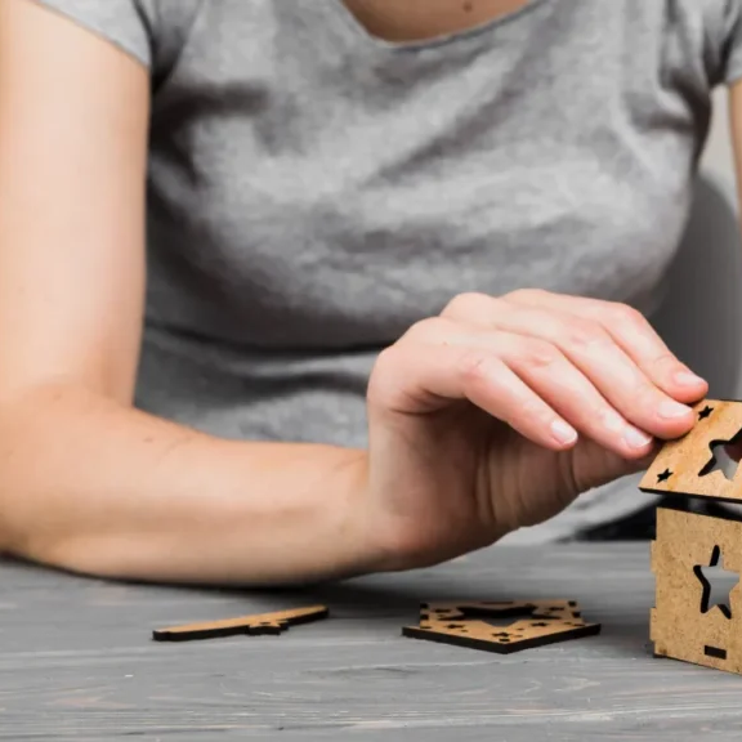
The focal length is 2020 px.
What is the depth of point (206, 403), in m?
1.32
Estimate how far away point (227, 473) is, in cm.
101.9
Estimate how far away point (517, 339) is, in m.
0.89
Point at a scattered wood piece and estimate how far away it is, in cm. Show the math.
Position in the image: (501, 625)
Endpoints: (401, 630), (599, 625)
Size in the image = sqrt((599 - 401)^2 + (630 - 625)^2) = 198 px
Physical size ≈ 8.7 cm
Distance = focal length * physical size / size in the image = 2020 * 8.7 / 198 = 88.8 cm
